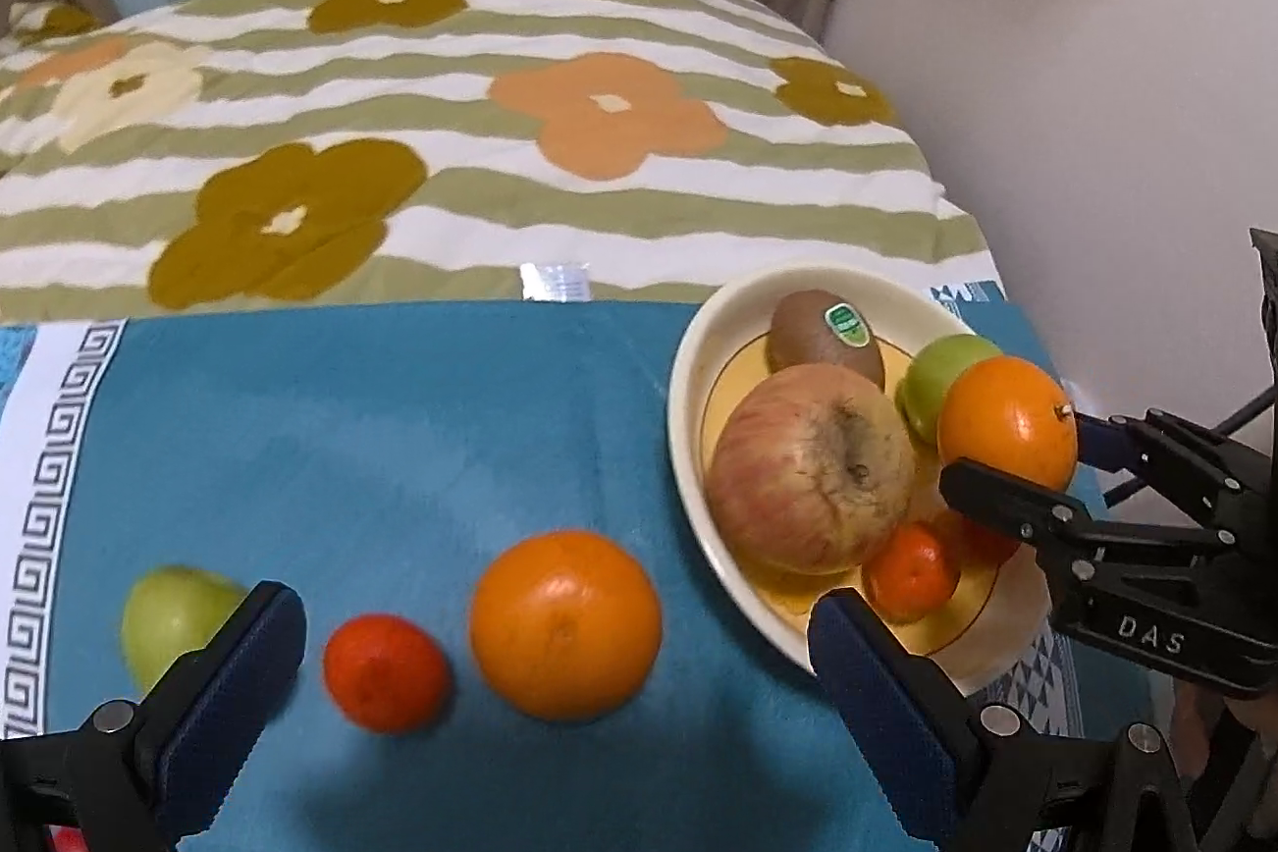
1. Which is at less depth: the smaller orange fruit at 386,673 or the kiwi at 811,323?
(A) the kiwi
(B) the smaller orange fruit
(B)
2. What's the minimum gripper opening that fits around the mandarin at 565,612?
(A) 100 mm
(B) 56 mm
(B)
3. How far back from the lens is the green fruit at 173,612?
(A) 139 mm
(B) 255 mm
(A)
